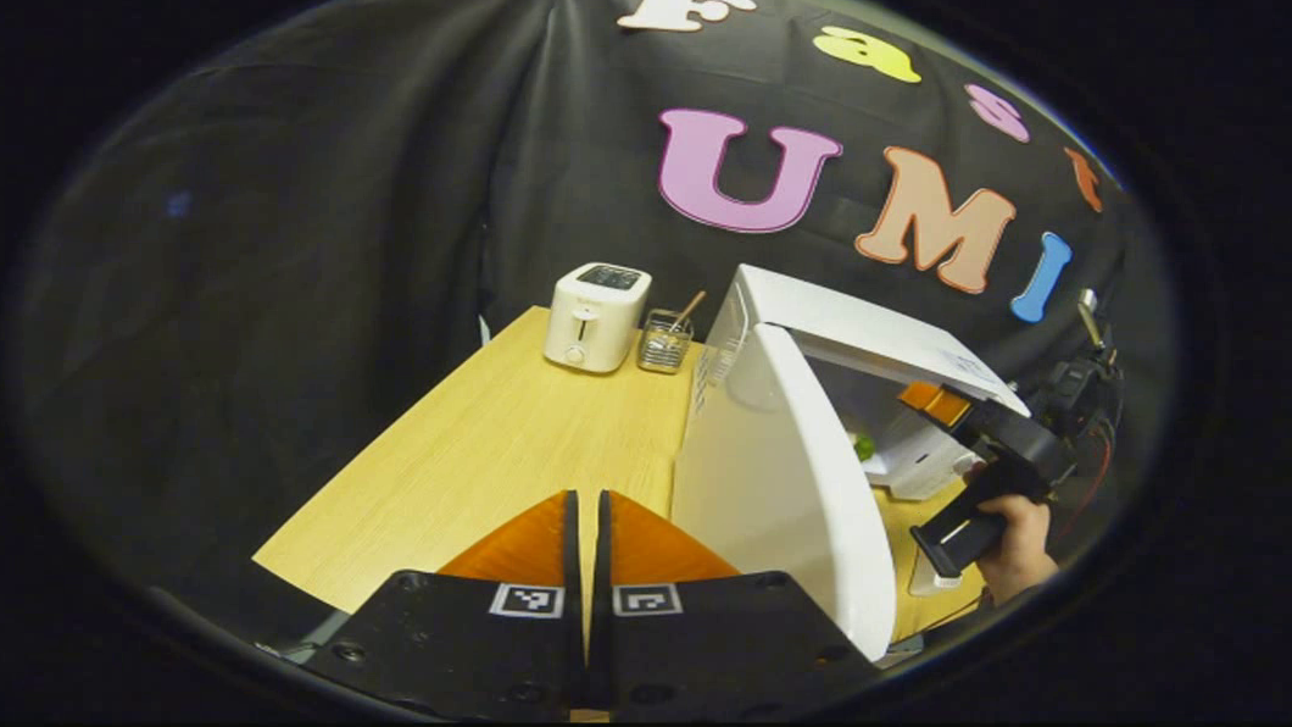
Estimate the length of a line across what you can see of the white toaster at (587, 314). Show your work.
Physical size ≈ 13.0 cm
Endpoints: (551, 306), (637, 326)
Apparent size = √((637 − 551)² + (326 − 306)²) = 88 px
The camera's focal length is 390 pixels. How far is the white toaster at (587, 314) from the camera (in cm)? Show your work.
Depth = focal length × physical size / apparent size = 390 × 13.0 / 88 = 57.6 cm
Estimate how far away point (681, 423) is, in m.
0.52
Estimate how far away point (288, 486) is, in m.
0.43
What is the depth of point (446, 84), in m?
0.45
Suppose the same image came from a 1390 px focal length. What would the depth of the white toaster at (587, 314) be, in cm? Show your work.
Depth = focal length × physical size / apparent size = 1390 × 13.0 / 88 = 205.3 cm
